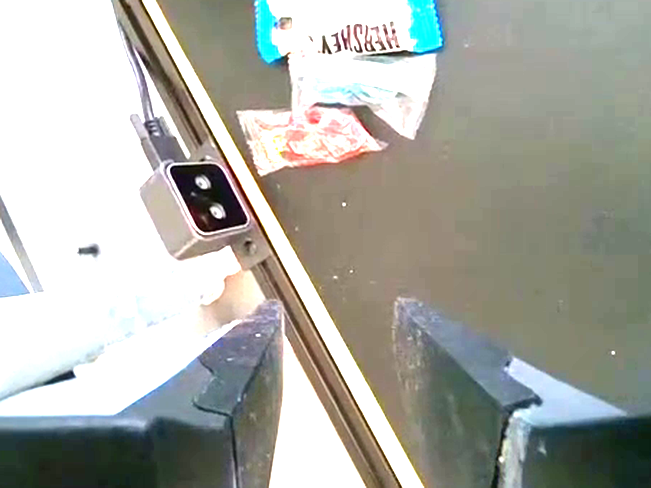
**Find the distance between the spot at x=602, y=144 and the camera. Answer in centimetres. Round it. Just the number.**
20

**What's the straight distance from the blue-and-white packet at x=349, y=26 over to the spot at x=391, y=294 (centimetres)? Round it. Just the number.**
13

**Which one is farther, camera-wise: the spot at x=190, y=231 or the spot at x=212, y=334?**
spot at x=212, y=334

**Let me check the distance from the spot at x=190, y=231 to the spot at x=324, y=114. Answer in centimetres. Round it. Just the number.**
9

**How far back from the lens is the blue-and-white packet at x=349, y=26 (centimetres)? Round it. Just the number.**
22

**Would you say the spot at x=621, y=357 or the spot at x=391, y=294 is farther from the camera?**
spot at x=391, y=294

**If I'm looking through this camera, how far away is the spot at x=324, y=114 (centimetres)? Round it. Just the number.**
23

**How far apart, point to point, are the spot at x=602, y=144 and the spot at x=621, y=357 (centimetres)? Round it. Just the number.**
9

